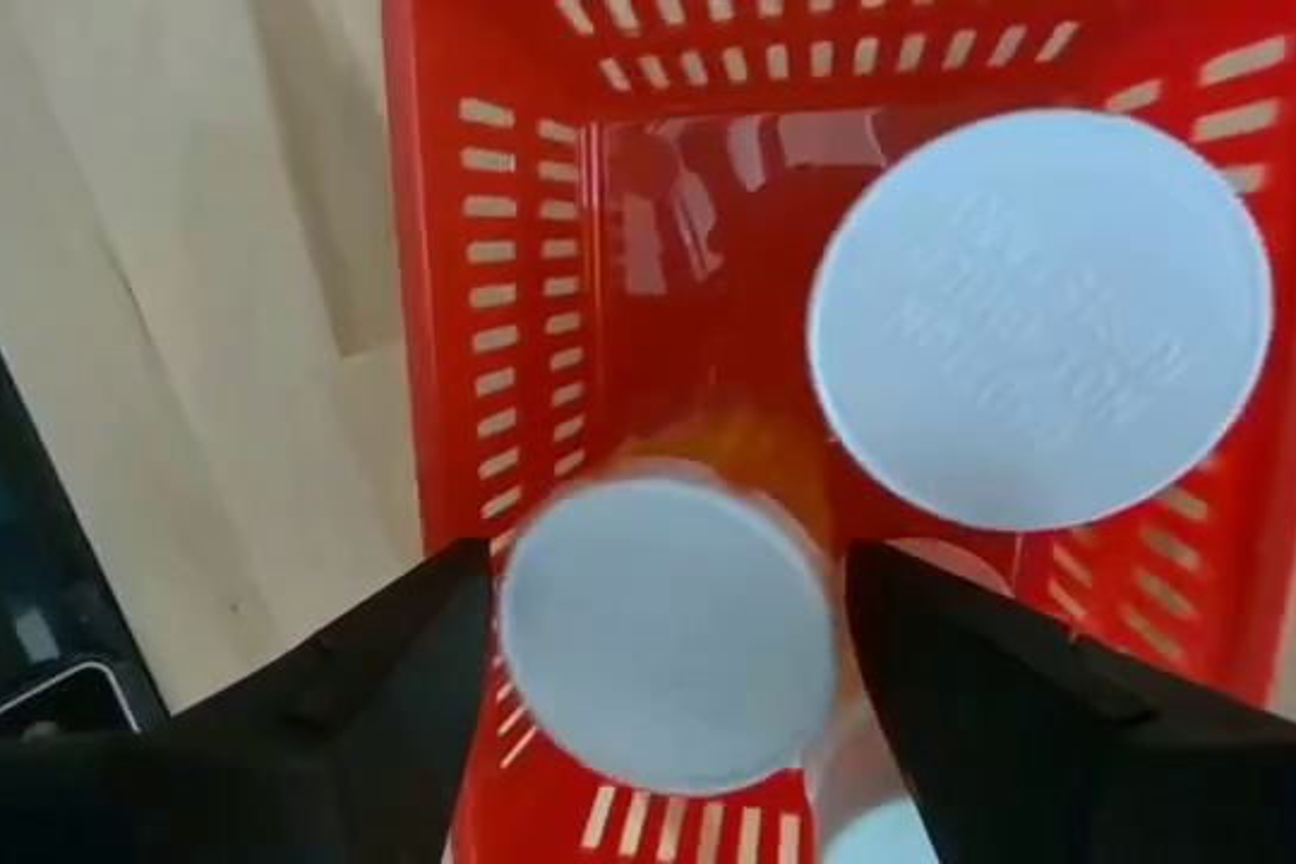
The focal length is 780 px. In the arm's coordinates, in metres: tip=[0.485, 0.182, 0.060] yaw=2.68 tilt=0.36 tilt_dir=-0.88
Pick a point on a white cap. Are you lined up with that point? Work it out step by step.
White cap: at (1038, 327)
Spot straight below the gripper: (746, 469)
Gap right in the picture: about 0.040 m
Gap up in the picture: about 0.034 m
Picture right, in the arm's axes = (cos(yaw), sin(yaw)) = (cos(2.68), sin(2.68)) = (-0.895, 0.445)
Picture up, in the arm's axes = (-sin(yaw), cos(yaw)) = (-0.445, -0.895)
Move = gap right * picture right + gap up * picture up = 0.040 * (-0.895, 0.445) + 0.034 * (-0.445, -0.895) = (-0.051, -0.013) m
Target = tip + move = (0.485, 0.182) + (-0.051, -0.013) = (0.434, 0.169) m
Length of the move = sqrt((-0.051)^2 + (-0.013)^2) = 0.053 m
Lined up (within 0.02 m)? 0.053 >= 0.02, so no
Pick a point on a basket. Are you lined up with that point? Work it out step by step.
Basket: at (618, 205)
Spot straight below the gripper: (746, 469)
Gap right in the picture: about -0.026 m
Gap up in the picture: about 0.053 m
Picture right, in the arm's axes = (cos(yaw), sin(yaw)) = (cos(2.68), sin(2.68)) = (-0.895, 0.445)
Picture up, in the arm's axes = (-sin(yaw), cos(yaw)) = (-0.445, -0.895)
Move = gap right * picture right + gap up * picture up = -0.026 * (-0.895, 0.445) + 0.053 * (-0.445, -0.895) = (0.000, -0.059) m
Target = tip + move = (0.485, 0.182) + (0.000, -0.059) = (0.485, 0.123) m
Length of the move = sqrt(0.000^2 + (-0.059)^2) = 0.059 m
Lined up (within 0.02 m)? 0.059 >= 0.02, so no
